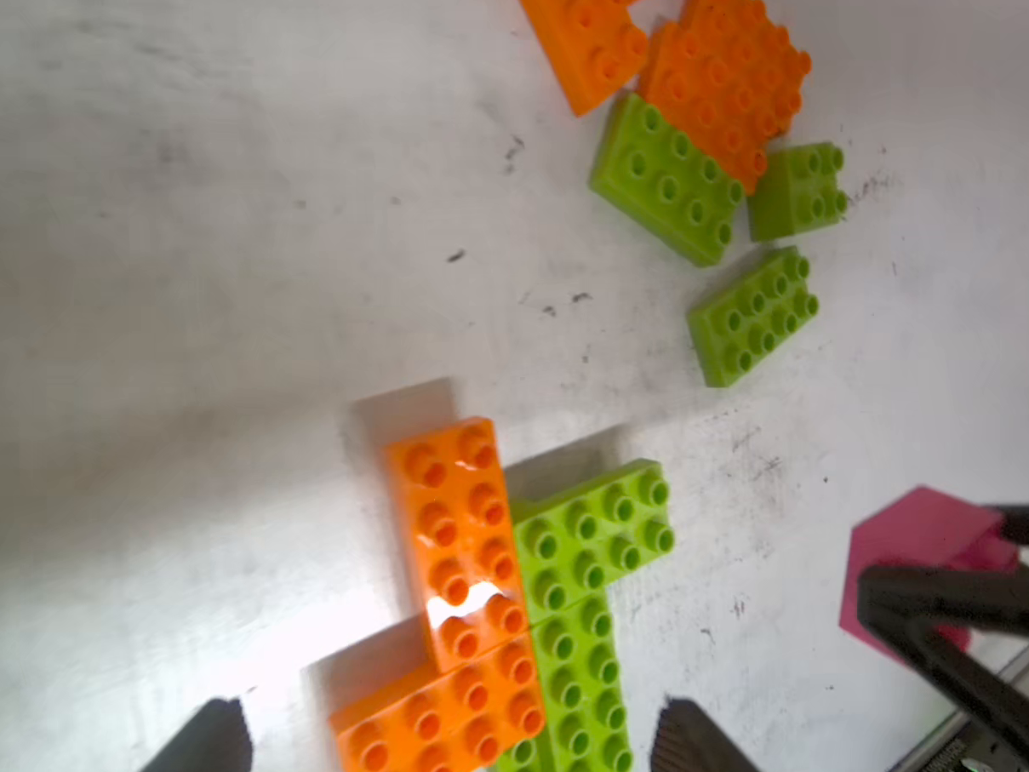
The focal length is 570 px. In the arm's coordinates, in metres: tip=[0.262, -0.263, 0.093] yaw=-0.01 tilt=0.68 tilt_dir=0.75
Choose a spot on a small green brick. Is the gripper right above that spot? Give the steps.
Small green brick: pixel (600, 529)
Going straight down, the gripper lands at: (313, 588)
Gap right in the picture ≈ 0.084 m
Gap up in the picture ≈ 0.011 m
Picture right, in the arm's axes = (cos(yaw), sin(yaw)) = (cos(-0.01), sin(-0.01)) = (1.000, -0.010)
Picture up, in the arm's axes = (-sin(yaw), cos(yaw)) = (0.010, 1.000)
Move = gap right × picture right + gap up × picture up = 0.084 × (1.000, -0.010) + 0.011 × (0.010, 1.000) = (0.084, 0.010) m
New position = tip + move = (0.262, -0.263) + (0.084, 0.010) = (0.346, -0.253) m
Distance to move = √(0.084² + 0.010²) = 0.085 m
Lined up (within 0.02 m)? 0.085 ≥ 0.02, so no
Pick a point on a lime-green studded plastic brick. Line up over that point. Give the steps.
Lime-green studded plastic brick: pixel (668, 185)
Going straight down, the gripper lands at: (313, 588)
Gap right in the picture ≈ 0.121 m
Gap up in the picture ≈ 0.120 m
Picture right, in the arm's axes = (cos(yaw), sin(yaw)) = (cos(-0.01), sin(-0.01)) = (1.000, -0.010)
Picture up, in the arm's axes = (-sin(yaw), cos(yaw)) = (0.010, 1.000)
Move = gap right × picture right + gap up × picture up = 0.121 × (1.000, -0.010) + 0.120 × (0.010, 1.000) = (0.122, 0.119) m
New position = tip + move = (0.262, -0.263) + (0.122, 0.119) = (0.384, -0.144) m
Distance to move = √(0.122² + 0.119²) = 0.170 m
Already lined up (within 0.02 m)? 0.170 ≥ 0.02, so no
